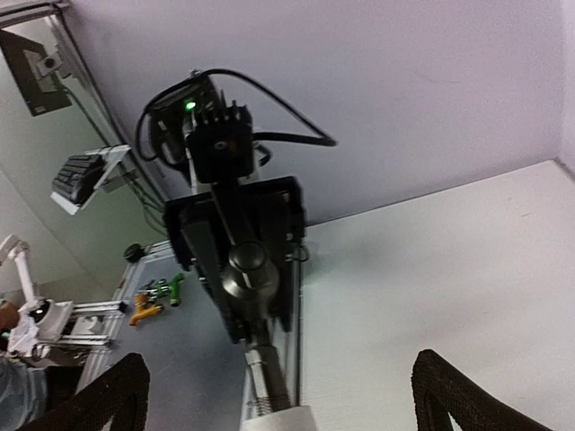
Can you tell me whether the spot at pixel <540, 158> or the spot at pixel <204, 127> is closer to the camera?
The spot at pixel <204, 127>.
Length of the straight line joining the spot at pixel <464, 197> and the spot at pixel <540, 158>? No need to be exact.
27 centimetres.
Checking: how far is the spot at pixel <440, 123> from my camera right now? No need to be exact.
59 centimetres.
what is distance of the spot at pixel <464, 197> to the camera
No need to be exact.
63 centimetres.
